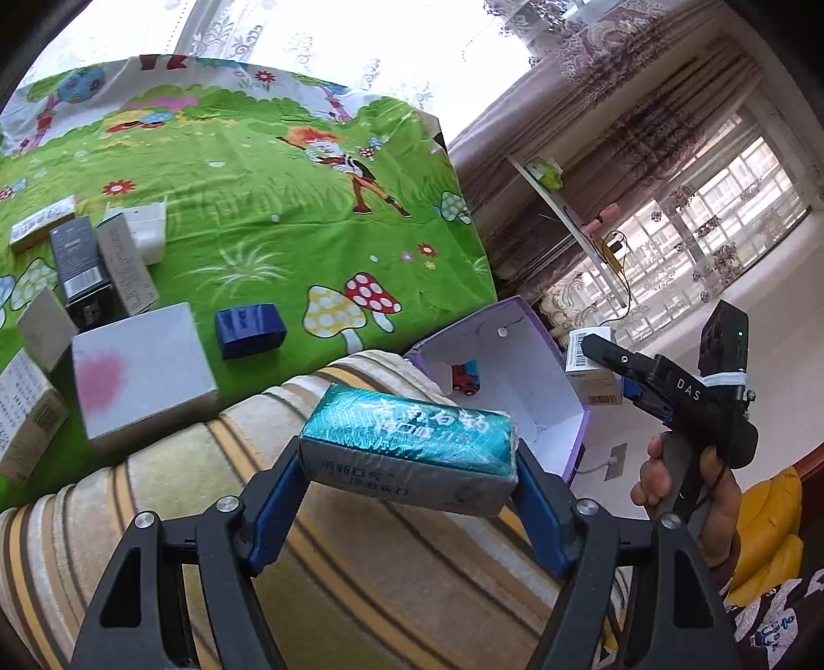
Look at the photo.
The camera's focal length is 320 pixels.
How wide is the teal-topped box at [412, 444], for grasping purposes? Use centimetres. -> Around 3.4cm, I'd say.
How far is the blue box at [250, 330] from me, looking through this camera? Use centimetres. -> Estimated at 19.5cm.
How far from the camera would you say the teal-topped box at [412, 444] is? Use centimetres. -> Approximately 9.0cm.
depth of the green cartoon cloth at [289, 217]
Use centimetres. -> About 30.0cm from the camera.
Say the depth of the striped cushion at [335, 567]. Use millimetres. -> 100mm.
